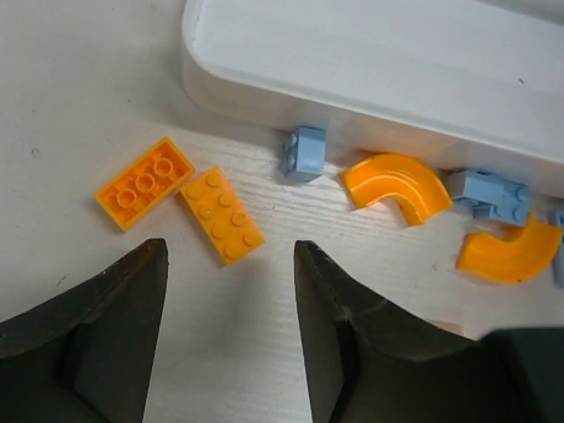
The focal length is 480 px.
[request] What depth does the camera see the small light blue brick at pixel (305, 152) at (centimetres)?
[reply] ~16.6 cm
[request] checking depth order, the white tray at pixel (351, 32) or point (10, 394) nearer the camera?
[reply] point (10, 394)
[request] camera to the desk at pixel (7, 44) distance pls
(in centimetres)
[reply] ~16.1 cm
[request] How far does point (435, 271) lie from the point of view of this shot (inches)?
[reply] ~7.5 in
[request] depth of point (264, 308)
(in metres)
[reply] ~0.174 m
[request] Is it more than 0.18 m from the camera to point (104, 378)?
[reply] no
